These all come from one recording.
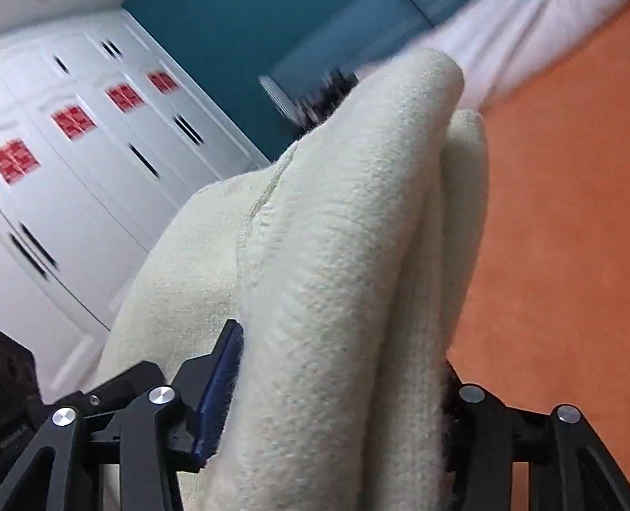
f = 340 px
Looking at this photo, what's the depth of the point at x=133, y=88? approximately 171.8 cm
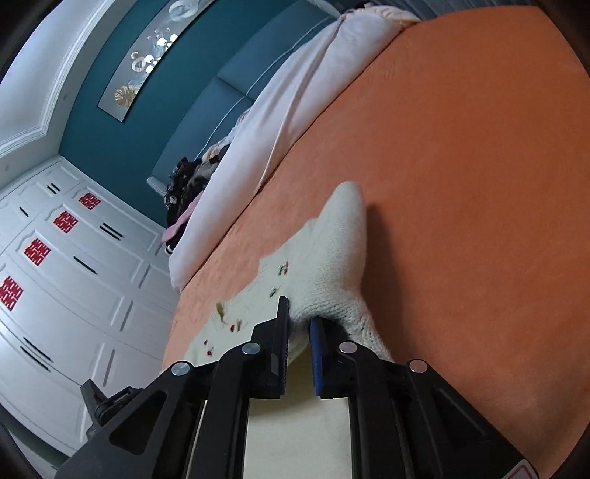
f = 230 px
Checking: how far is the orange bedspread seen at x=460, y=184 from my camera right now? approximately 15.8 cm
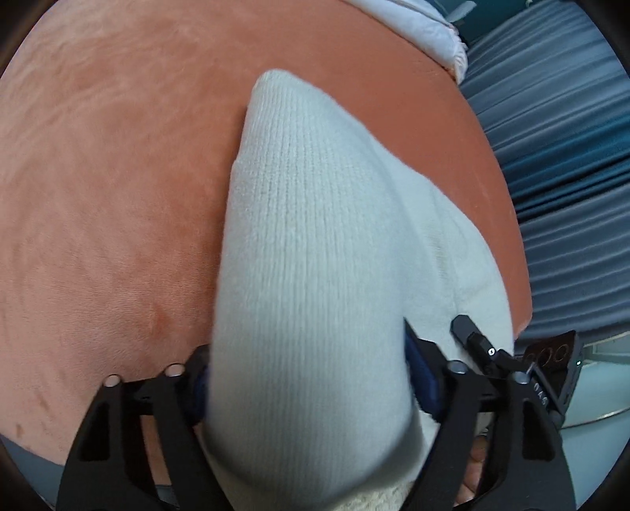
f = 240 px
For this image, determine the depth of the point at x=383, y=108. approximately 32.9 cm
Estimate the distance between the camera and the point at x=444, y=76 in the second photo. approximately 24.1 cm
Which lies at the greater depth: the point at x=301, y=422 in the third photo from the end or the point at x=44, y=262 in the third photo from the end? the point at x=44, y=262 in the third photo from the end
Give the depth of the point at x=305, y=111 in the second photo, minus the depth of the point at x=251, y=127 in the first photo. -162.2 cm
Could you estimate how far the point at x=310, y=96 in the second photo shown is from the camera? approximately 65.0 cm
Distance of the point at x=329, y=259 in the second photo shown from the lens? approximately 13.9 cm
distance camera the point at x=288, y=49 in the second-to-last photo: approximately 111.8 cm
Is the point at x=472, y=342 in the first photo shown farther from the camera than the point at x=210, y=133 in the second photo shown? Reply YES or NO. NO
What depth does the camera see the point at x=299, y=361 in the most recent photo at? approximately 8.0 cm
